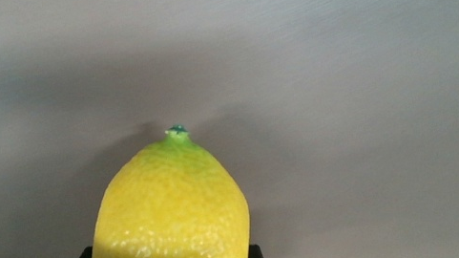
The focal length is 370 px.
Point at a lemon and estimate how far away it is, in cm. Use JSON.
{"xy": [172, 238], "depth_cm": 11.7}
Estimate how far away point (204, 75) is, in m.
0.17
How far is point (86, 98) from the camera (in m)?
0.17
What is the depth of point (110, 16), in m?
0.17
